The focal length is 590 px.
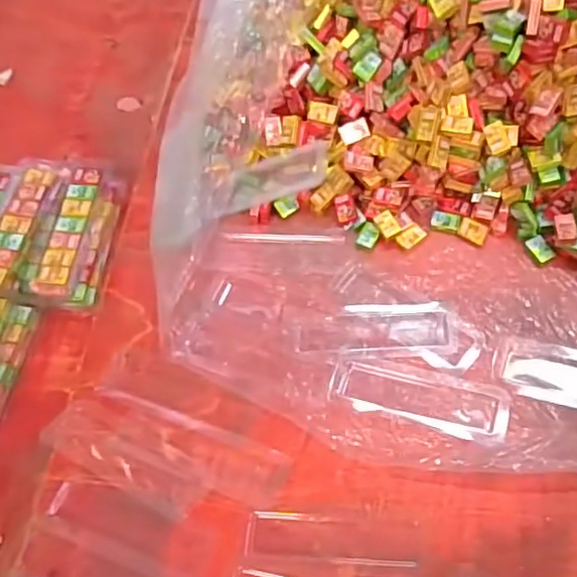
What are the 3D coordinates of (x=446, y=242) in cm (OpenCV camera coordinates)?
(14.2, -4.2, 51.6)

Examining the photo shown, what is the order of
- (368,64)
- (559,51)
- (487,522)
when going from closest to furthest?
(487,522) → (559,51) → (368,64)

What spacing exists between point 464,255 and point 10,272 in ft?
1.29

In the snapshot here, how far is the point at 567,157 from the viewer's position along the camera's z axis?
0.47 m

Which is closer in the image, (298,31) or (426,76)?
(426,76)

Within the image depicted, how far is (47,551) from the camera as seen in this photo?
1.485ft

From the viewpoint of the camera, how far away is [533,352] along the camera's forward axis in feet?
1.49

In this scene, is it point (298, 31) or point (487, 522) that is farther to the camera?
point (298, 31)

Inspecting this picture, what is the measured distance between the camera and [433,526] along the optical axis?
408 mm

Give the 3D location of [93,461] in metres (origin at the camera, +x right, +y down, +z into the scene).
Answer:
(-0.147, 0.134, 0.469)

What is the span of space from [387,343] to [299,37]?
11.84 inches

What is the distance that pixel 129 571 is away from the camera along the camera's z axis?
1.414 feet

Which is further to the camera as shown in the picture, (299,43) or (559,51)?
(299,43)

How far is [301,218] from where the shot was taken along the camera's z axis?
55.9 cm

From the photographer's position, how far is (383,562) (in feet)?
1.32

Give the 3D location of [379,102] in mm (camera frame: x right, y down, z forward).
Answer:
(82, -163, 524)

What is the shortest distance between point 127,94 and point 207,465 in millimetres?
421

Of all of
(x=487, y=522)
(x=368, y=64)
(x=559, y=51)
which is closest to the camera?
(x=487, y=522)

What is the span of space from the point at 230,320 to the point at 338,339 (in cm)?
9.5

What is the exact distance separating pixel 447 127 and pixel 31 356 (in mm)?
400

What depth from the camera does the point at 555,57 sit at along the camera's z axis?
0.46 m

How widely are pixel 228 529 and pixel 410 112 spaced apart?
362 millimetres

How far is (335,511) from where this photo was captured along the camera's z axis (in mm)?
426
